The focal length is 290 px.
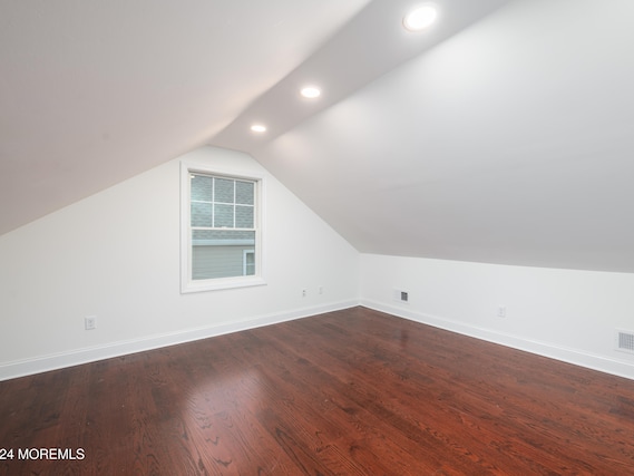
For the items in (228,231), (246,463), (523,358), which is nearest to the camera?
(246,463)

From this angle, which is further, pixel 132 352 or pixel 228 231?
pixel 228 231

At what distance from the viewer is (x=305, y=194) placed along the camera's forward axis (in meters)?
4.21

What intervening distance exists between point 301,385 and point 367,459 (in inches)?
36.7

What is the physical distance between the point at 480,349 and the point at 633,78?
2782mm

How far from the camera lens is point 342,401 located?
2.24m

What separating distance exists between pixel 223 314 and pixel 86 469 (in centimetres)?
216

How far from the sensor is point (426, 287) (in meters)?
4.19

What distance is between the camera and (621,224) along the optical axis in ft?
6.88

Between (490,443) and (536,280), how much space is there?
208 cm

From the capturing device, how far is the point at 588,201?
204cm

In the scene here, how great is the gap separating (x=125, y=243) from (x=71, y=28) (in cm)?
289

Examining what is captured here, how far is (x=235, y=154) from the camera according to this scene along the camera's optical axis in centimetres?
388

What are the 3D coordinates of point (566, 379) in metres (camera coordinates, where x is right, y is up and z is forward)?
(2.25, -1.27, 2.52)

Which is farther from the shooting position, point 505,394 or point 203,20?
point 505,394

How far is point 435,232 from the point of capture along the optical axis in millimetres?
3389

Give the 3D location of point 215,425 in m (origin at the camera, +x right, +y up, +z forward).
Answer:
(-0.68, -1.26, 2.01)

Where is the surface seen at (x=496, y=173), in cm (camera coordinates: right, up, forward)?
(140, 50, 221)

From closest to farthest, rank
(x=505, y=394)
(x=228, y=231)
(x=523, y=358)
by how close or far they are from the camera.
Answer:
(x=505, y=394), (x=523, y=358), (x=228, y=231)

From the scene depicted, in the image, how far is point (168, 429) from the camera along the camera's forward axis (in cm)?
198

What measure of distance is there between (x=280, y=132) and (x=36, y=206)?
2.07 meters

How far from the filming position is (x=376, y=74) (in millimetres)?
1892

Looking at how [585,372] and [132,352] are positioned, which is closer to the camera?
[585,372]
